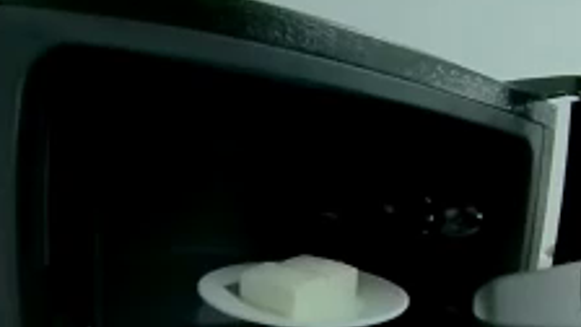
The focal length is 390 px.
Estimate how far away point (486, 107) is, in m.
0.242
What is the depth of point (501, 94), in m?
0.249
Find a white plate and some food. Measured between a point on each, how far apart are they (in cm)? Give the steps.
White plate: pixel (379, 302), depth: about 27.9 cm
Food: pixel (304, 289), depth: about 26.1 cm
Offset across the image: about 5.5 cm
Depth offset = 27.9 - 26.1 = 1.8 cm
Distance = sqrt(offset across the image^2 + depth offset^2) = sqrt(5.5^2 + 1.8^2) = 5.8 cm
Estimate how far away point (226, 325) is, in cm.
24.4
